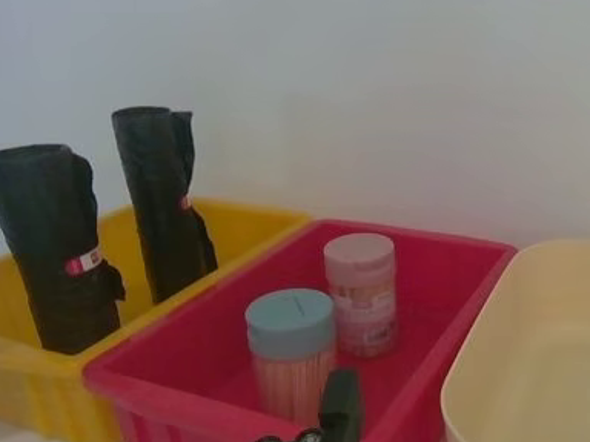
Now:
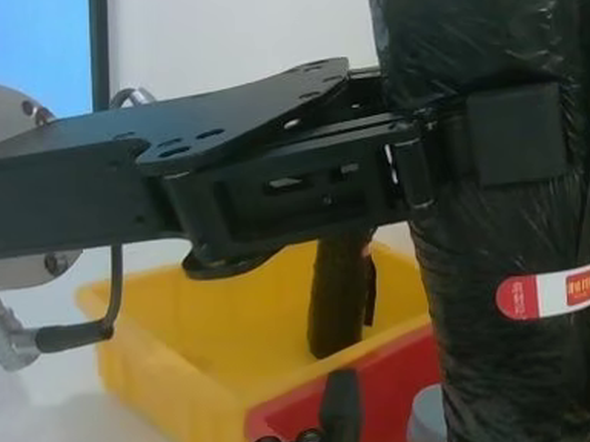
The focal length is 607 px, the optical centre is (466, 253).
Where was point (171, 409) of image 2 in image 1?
[14, 391]
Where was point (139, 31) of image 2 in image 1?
out of view
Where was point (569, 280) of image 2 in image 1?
moved
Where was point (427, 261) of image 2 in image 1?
moved
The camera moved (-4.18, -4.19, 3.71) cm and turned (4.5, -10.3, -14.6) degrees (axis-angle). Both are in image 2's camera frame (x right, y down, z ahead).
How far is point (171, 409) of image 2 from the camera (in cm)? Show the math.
Match in image 1: (14, 391)
Lens distortion: too large to triangulate
Depth by eye ≈ 35.0 cm
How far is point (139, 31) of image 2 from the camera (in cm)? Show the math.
Match in image 1: out of view, so can't triangulate
Depth by eye ≈ 76.8 cm
